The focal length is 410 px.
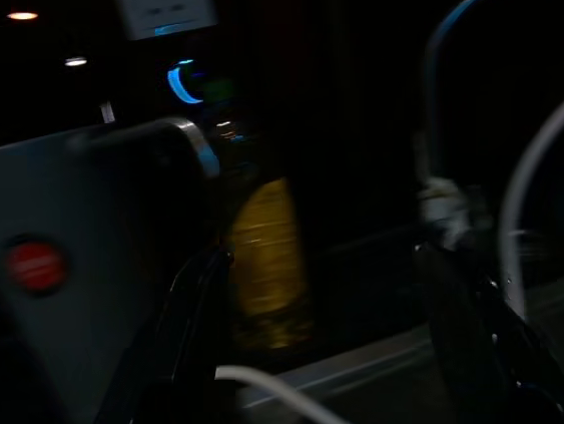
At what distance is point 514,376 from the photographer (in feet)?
0.209

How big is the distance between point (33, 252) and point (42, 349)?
0.260 ft

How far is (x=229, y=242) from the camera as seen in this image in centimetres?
39.5

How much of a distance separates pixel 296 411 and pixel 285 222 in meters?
0.168

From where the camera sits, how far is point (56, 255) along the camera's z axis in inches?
11.14

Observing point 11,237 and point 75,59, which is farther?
point 75,59

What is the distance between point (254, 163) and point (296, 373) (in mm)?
202

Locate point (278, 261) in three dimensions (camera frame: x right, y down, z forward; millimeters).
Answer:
(-3, 48, 400)

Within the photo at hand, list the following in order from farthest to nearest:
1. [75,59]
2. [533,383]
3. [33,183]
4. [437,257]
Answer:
1. [75,59]
2. [33,183]
3. [437,257]
4. [533,383]

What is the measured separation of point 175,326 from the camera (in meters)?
0.073

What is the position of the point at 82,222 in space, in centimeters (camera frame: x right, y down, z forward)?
(-13.9, 0.7, 28.6)

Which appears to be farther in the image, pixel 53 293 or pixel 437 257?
pixel 53 293

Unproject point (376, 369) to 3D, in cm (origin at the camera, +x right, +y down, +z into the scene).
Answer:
(9.2, 15.4, 40.2)

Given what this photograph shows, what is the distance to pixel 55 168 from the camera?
274 millimetres

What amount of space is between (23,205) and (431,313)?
0.272 meters

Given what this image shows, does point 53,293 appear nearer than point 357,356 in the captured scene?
Yes

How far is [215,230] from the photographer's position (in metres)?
0.382

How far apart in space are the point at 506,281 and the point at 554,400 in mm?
400

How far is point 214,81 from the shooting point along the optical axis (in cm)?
34.2

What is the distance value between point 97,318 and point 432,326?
0.272 meters

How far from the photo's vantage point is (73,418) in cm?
32.5

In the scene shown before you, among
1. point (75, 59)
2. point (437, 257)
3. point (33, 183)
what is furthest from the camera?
point (75, 59)

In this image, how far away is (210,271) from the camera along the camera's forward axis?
88mm
